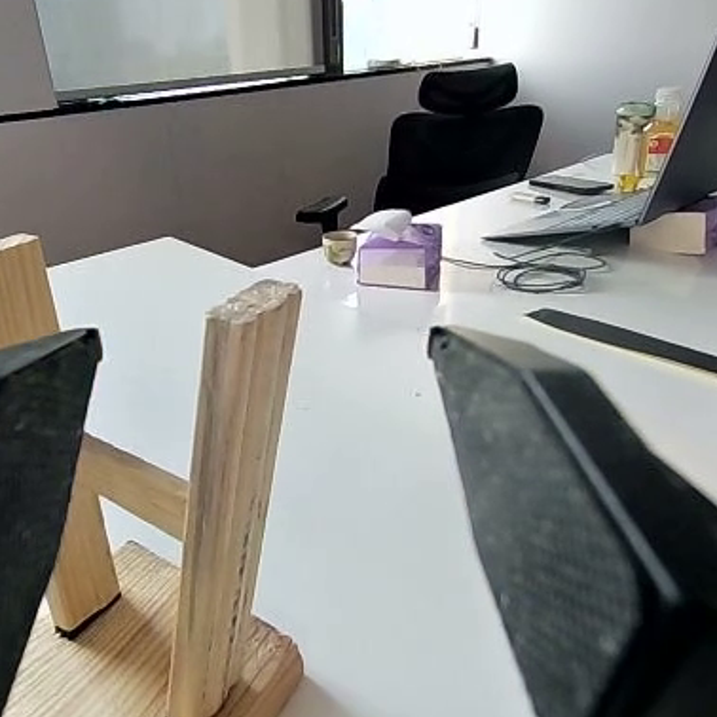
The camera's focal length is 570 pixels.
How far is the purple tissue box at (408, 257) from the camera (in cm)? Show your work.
Physical size ~ 10.9 cm
Opposite edges: (359, 257), (441, 257)
Size in the image = 441 - 359 = 82 px
Distance from the camera = focal length * physical size / size in the image = 570 * 10.9 / 82 = 75.8 cm
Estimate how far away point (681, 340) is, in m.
0.592
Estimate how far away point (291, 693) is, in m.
0.294
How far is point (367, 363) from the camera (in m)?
0.596
